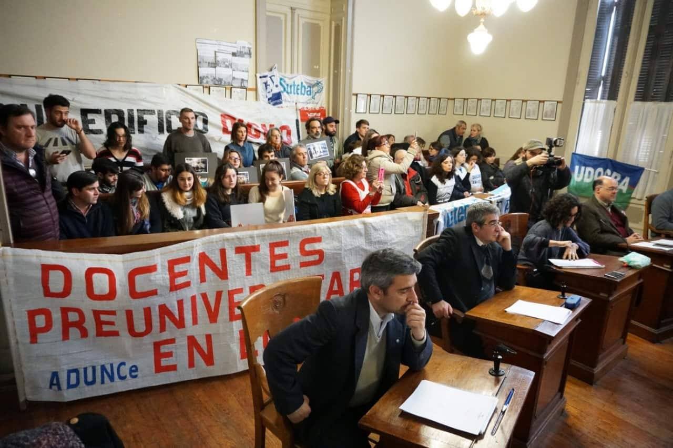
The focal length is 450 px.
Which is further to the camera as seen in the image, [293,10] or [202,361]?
[293,10]

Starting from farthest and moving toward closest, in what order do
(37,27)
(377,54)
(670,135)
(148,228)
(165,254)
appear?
(377,54) > (670,135) > (37,27) > (148,228) > (165,254)

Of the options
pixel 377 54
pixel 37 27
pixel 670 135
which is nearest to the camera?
pixel 37 27

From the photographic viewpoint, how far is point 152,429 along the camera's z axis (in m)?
2.34

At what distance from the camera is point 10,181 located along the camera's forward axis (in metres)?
2.54

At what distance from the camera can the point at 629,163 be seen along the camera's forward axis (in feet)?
22.6

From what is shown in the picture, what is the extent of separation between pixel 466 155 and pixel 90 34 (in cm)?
505

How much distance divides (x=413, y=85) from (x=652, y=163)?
13.6 feet

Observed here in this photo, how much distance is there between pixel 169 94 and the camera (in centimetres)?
560

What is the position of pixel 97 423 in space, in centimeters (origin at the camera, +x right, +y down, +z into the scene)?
(-64, 53, 119)

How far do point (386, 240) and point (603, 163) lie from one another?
209 inches

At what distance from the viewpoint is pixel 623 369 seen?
11.1 ft

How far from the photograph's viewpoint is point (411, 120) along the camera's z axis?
8766 mm

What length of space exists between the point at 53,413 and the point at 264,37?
559 centimetres

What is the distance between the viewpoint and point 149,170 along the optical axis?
478cm

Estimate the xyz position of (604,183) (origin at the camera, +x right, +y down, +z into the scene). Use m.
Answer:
(2.44, -0.37, 4.07)

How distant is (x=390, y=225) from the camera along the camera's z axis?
10.7 feet

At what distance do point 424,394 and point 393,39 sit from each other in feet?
24.8

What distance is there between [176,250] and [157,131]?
3564mm

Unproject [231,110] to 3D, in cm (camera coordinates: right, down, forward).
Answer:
(-143, -154, 608)

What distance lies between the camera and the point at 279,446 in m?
2.30

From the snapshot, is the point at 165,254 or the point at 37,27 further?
the point at 37,27

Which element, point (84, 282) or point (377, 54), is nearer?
point (84, 282)
